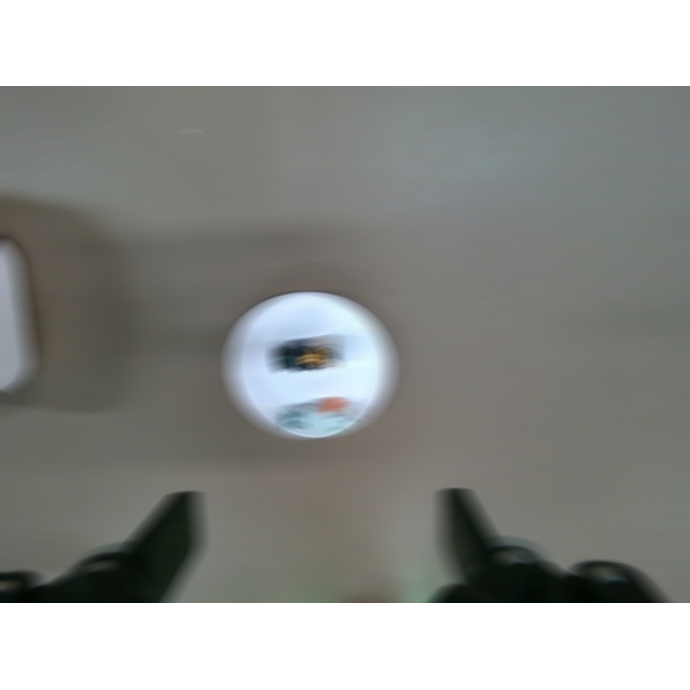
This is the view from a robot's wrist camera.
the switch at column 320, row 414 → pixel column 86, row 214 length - 0.341 meters
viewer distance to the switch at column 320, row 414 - 0.490 meters
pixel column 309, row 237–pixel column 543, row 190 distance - 0.252 meters
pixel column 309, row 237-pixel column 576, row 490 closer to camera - pixel column 309, row 237
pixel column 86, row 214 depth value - 0.451 meters
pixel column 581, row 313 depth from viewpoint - 0.475 meters
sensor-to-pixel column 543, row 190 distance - 0.432 meters
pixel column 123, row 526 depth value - 0.597 meters
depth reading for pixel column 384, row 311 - 0.481 meters
